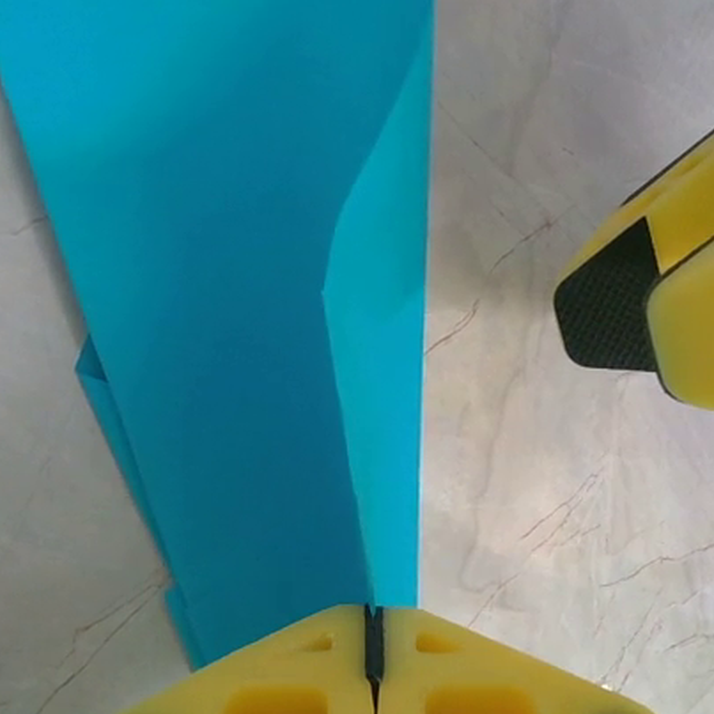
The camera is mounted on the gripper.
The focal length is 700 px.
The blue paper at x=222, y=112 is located 8.2 cm from the end effector's fingertips.
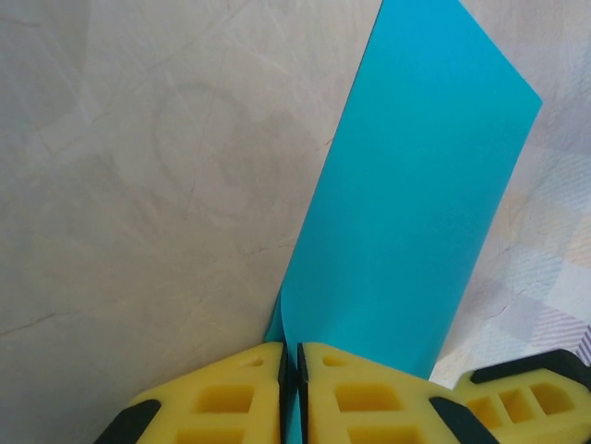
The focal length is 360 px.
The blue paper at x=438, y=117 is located 7.9 cm from the end effector's fingertips.
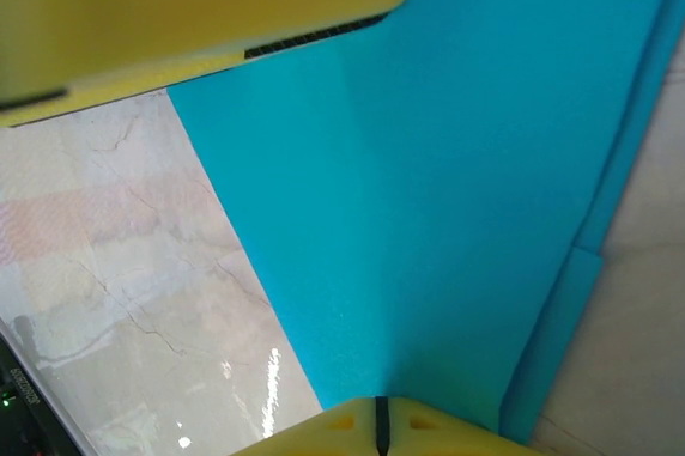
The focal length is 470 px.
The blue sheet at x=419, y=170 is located 5.1 cm from the end effector's fingertips.
